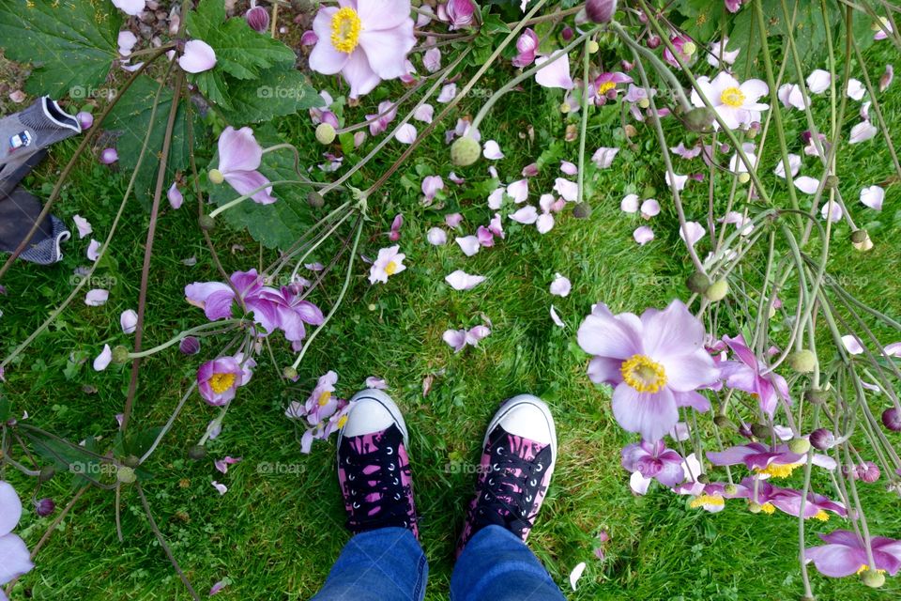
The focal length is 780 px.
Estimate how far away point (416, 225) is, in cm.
92.2
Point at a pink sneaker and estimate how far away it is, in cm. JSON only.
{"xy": [513, 468], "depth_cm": 93.7}
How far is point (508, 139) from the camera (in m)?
0.920
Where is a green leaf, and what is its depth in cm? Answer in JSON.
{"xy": [138, 129], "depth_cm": 68.4}
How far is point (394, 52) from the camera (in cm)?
59.7
